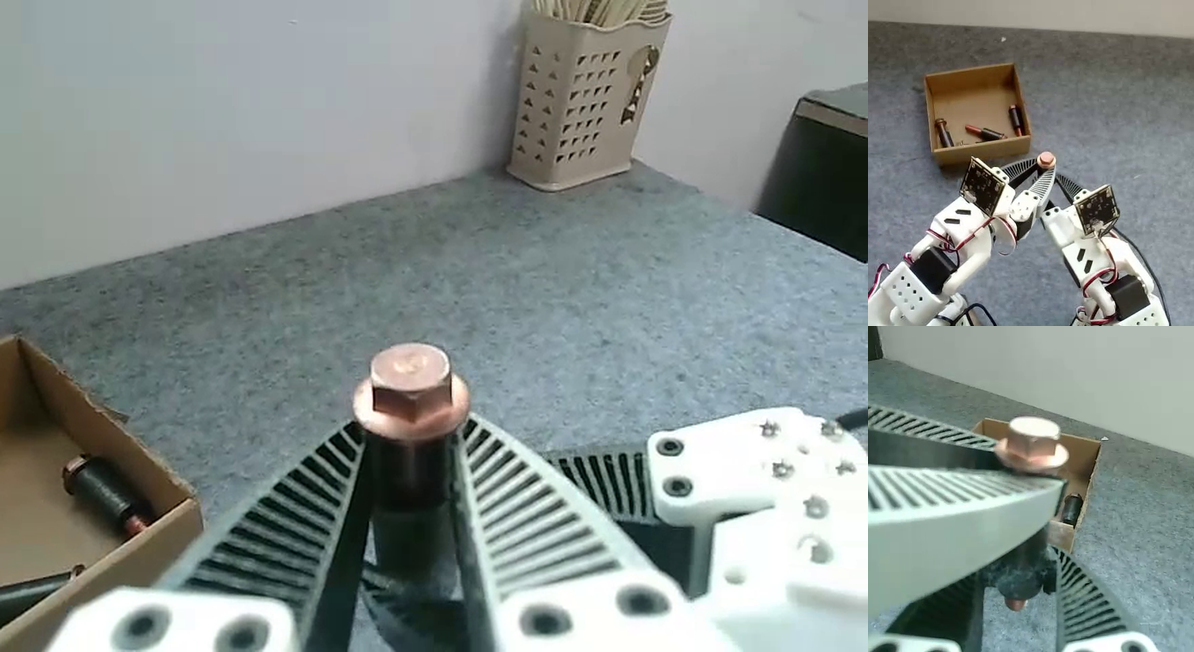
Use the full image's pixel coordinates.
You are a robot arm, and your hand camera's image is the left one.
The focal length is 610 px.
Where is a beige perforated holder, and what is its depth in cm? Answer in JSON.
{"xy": [587, 88], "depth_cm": 60.8}
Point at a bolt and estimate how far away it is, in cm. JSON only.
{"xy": [411, 386], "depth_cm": 10.4}
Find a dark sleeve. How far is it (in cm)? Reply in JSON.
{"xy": [409, 495], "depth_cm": 11.5}
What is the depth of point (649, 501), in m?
0.130
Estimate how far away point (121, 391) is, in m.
0.354
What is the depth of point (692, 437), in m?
0.129
